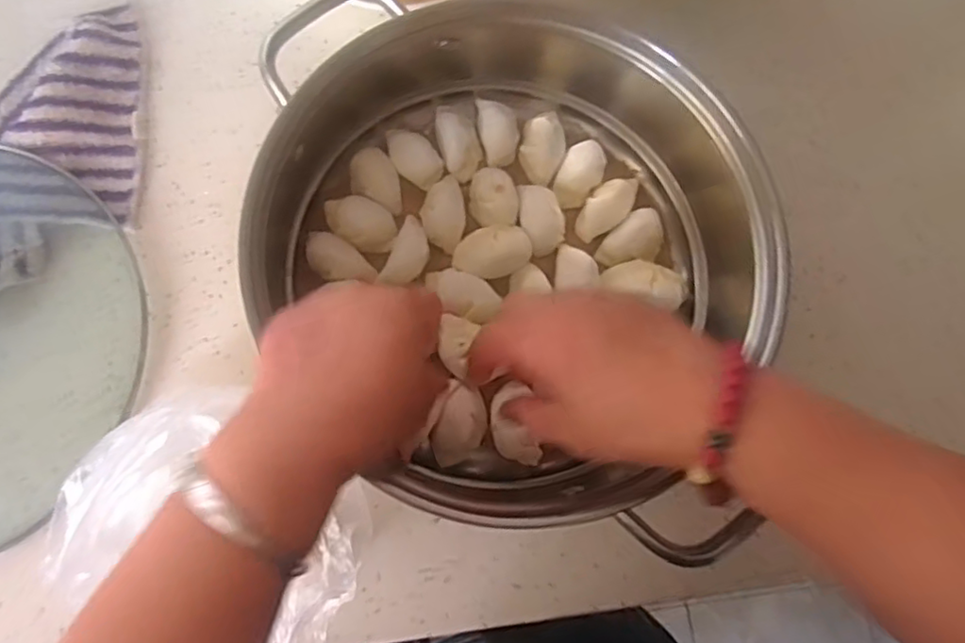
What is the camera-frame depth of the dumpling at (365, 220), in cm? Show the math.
Opposite edges: (325, 203), (390, 247)
Real span across the view: about 5.0 cm
Span in the image = sqrt((390 - 325)^2 + (247 - 203)^2) = 78 px
Focal length: about 630 px
Distance from the camera = focal length * real span / span in the image = 630 * 5.0 / 78 = 40.4 cm
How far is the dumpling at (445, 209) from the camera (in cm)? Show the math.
Opposite edges: (437, 181), (451, 253)
Real span across the view: about 4.7 cm
Span in the image = sqrt((451 - 437)^2 + (253 - 181)^2) = 73 px
Distance from the camera = focal length * real span / span in the image = 630 * 4.7 / 73 = 40.6 cm
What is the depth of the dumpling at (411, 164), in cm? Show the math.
Opposite edges: (389, 131), (432, 185)
Real span across the view: about 4.5 cm
Span in the image = sqrt((432 - 389)^2 + (185 - 131)^2) = 69 px
Distance from the camera = focal length * real span / span in the image = 630 * 4.5 / 69 = 41.1 cm
